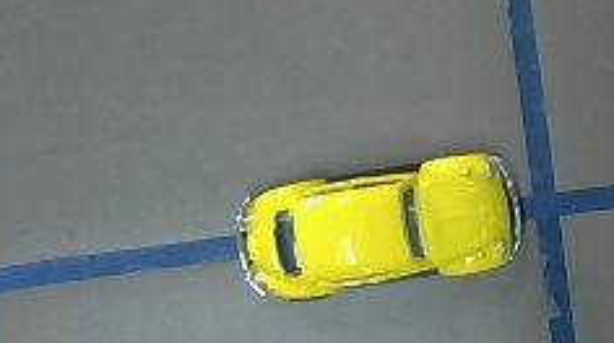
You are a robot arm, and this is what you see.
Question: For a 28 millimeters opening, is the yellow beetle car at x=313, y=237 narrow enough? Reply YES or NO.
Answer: NO

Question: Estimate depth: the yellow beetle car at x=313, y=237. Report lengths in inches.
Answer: 18.2 inches

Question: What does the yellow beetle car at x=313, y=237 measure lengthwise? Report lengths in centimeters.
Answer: 11.3 centimeters

